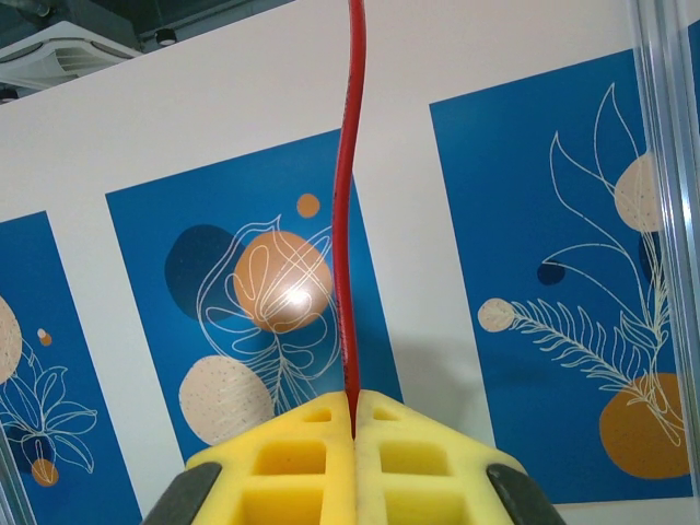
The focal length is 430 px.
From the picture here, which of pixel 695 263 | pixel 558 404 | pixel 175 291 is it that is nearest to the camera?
pixel 695 263

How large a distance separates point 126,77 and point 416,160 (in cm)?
47.0

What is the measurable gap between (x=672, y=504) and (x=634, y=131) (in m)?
0.525

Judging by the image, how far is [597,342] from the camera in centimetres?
59.1

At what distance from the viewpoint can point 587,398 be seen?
607 mm

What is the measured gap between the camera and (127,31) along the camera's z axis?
3.126 meters

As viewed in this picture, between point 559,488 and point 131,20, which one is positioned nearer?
point 559,488

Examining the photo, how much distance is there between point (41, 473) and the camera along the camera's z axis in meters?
0.840

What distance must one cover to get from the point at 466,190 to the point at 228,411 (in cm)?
52.9

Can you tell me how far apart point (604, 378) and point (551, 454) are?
0.453ft

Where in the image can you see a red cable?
(341, 220)

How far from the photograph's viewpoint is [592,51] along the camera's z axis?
21.01 inches

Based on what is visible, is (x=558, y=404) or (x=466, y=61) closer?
(x=466, y=61)

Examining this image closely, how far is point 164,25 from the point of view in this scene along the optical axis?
3110mm

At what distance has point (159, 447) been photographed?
77.3cm

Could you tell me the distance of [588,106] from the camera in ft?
1.786

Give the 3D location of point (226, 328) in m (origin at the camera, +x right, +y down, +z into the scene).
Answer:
(-0.198, 0.108, 0.705)

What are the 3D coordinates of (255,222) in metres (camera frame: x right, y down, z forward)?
(-0.142, -0.062, 0.663)
